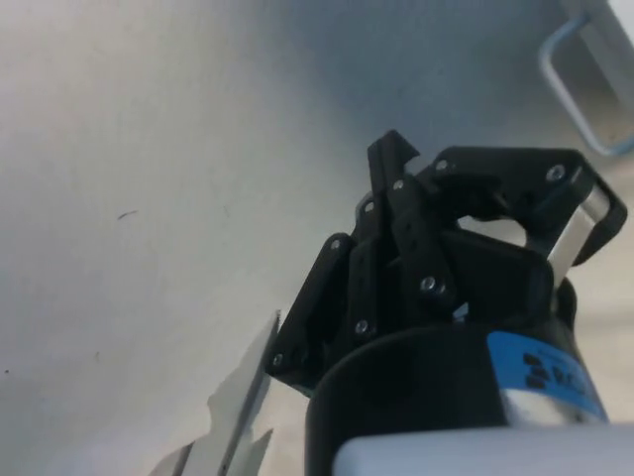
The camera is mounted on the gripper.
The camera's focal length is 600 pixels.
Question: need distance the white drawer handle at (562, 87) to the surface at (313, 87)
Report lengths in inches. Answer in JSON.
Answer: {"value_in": 8.3}

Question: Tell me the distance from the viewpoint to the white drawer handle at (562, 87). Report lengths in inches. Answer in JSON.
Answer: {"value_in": 20.1}

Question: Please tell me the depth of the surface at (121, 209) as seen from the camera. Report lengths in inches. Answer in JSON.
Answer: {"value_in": 19.3}

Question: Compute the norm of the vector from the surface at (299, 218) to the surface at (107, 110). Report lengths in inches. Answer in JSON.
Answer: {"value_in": 6.8}

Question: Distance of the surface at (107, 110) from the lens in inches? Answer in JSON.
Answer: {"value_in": 18.4}

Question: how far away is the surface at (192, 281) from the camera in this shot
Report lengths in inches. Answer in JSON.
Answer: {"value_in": 20.2}

